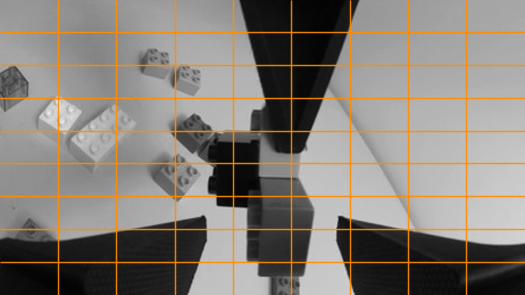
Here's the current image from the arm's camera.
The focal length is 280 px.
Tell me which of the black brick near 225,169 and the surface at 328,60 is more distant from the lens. the black brick near 225,169
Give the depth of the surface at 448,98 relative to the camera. 54.2 cm
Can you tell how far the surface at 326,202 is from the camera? 41.2 cm
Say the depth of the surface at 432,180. 58.7 cm
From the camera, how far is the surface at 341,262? 35.0 cm
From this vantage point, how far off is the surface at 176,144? 29.0 cm
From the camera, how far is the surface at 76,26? 27.5 cm
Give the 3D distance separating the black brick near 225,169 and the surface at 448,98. 63.0 cm
